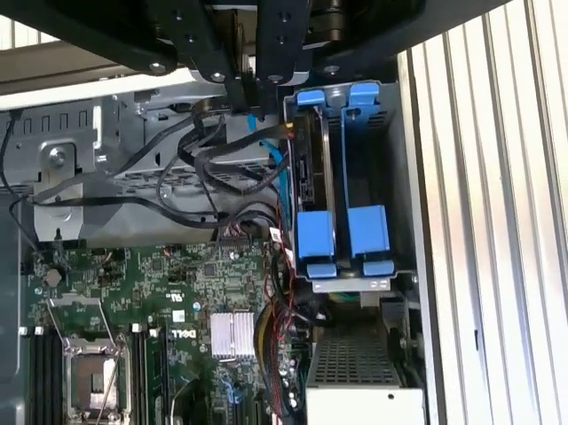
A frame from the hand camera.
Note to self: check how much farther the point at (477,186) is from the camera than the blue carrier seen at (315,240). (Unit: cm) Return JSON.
{"result_cm": 12.5}
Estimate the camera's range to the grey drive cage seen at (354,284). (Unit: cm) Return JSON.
{"result_cm": 20.1}
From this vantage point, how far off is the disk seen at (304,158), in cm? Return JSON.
{"result_cm": 21.7}
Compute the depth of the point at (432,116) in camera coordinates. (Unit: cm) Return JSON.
{"result_cm": 34.0}
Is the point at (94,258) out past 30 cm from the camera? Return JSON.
{"result": true}
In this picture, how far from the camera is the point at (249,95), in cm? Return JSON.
{"result_cm": 14.1}
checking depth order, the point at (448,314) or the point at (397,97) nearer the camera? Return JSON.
{"result": "point at (397,97)"}
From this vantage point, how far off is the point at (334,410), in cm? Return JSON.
{"result_cm": 18.9}
